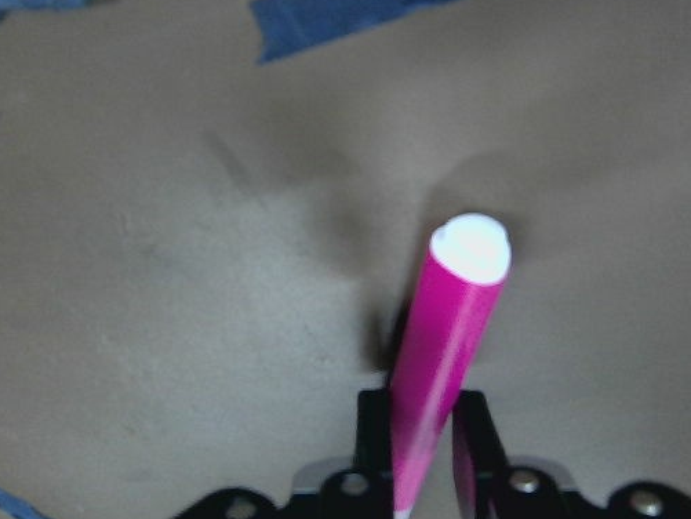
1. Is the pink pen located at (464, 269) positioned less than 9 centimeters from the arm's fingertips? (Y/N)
Y
